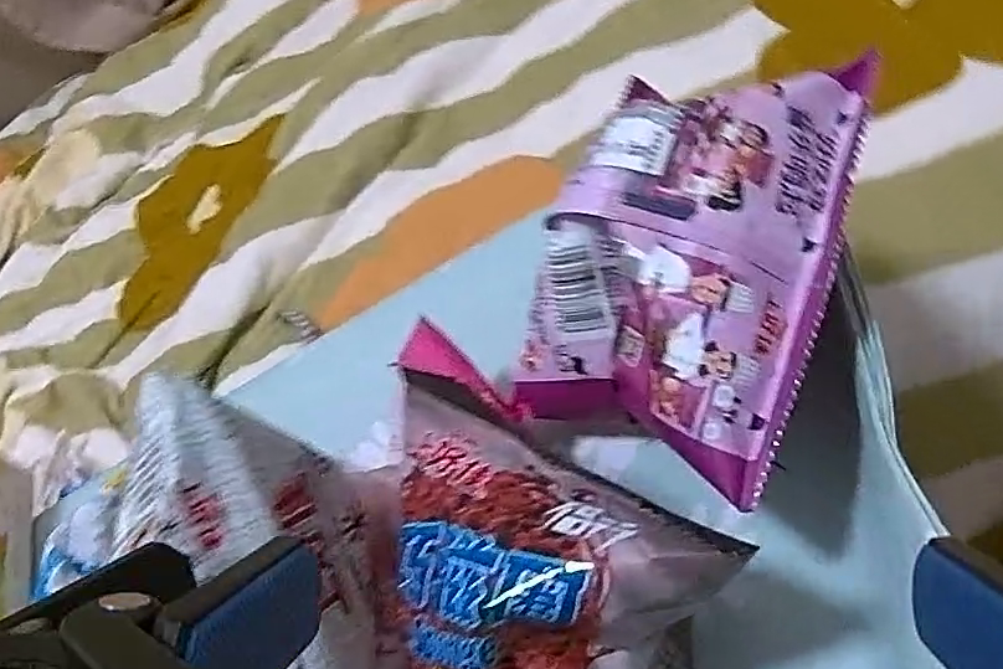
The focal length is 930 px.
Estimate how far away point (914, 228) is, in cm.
51.4
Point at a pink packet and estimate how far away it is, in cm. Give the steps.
Location: (695, 232)
Edges: (557, 201), (829, 289)
Span in pixels = √((829 - 557)² + (289 - 201)²) = 286 px
Actual span ≈ 7.7 cm
Distance from the camera = focal length · actual span / span in pixels = 930 · 7.7 / 286 = 25.0 cm
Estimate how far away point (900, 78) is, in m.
0.548
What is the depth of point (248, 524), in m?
0.215
